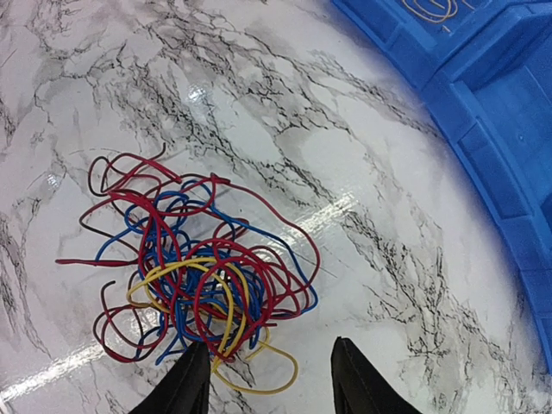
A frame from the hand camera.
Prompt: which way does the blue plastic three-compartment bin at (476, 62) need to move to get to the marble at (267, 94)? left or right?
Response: left

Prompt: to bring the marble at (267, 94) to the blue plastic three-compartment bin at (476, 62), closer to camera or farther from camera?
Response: closer

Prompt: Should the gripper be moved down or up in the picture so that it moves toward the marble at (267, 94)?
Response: up

